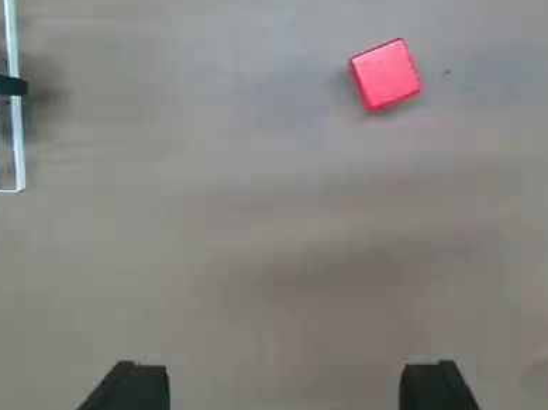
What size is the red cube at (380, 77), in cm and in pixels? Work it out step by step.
Real size ≈ 5.3 cm
Opposite edges: (356, 88), (415, 63)
Size in pixels = √((415 - 356)² + (88 - 63)²) = 64 px
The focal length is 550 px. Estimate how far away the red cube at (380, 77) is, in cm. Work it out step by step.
Depth = focal length × real size / size in pixels = 550 × 5.3 / 64 = 45.5 cm
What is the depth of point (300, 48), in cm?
55.9
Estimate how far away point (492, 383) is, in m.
0.630
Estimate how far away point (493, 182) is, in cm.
58.6
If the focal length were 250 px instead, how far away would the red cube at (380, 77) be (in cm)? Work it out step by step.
Depth = focal length × real size / size in pixels = 250 × 5.3 / 64 = 20.7 cm
